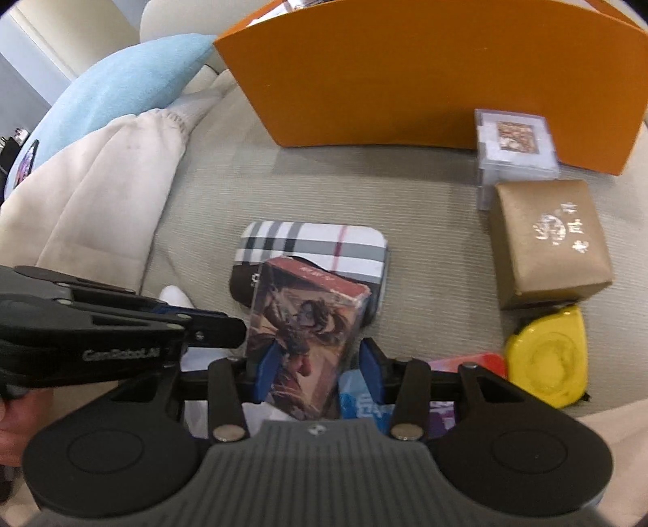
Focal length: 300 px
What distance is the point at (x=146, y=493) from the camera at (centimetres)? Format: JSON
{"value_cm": 3.4}
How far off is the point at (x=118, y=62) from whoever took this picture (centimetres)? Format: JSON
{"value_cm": 29.9}
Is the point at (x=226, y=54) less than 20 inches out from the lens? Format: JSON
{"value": true}
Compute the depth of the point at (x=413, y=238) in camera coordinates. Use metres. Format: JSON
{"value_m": 0.183}
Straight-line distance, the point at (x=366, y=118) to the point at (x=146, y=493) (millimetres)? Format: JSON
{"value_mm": 234}
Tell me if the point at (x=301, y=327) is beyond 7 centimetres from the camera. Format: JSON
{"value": true}
